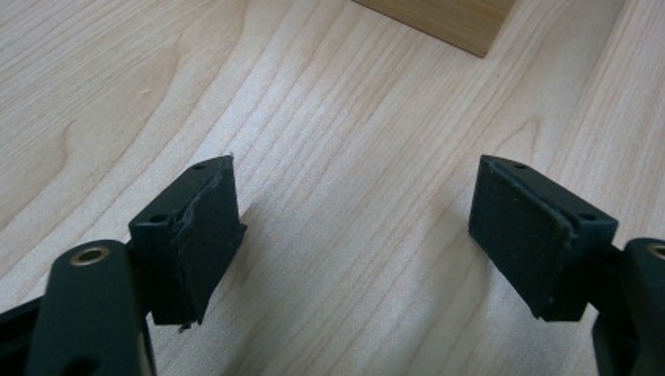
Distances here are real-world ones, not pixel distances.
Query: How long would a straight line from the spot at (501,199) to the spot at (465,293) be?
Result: Roughly 3.4 centimetres
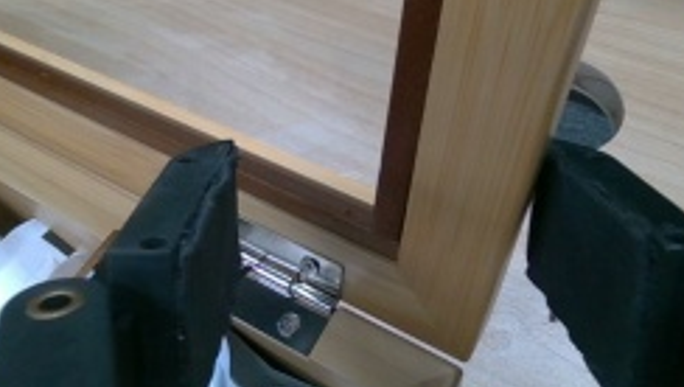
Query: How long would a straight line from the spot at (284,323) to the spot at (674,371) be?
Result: Roughly 7.4 centimetres
